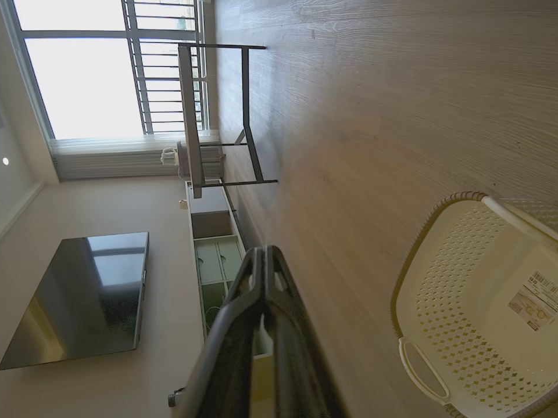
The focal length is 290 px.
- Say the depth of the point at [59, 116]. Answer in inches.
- 122 in
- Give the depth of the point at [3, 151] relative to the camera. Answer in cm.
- 255 cm
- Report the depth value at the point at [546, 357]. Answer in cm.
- 41 cm
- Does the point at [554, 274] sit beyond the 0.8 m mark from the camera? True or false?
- false
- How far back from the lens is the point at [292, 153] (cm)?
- 151 cm
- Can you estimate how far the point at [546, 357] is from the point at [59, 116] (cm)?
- 417 cm
